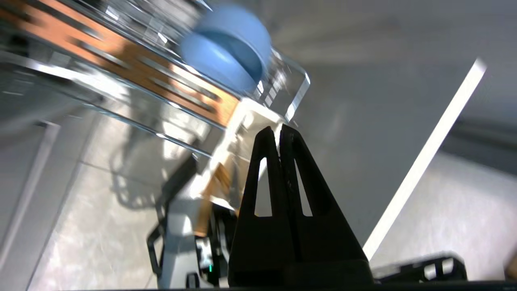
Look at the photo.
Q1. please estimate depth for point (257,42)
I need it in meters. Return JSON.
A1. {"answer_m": 0.347}

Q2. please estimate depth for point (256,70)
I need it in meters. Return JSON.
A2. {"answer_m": 0.367}

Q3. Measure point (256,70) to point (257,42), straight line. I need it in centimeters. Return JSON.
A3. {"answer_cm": 3.8}

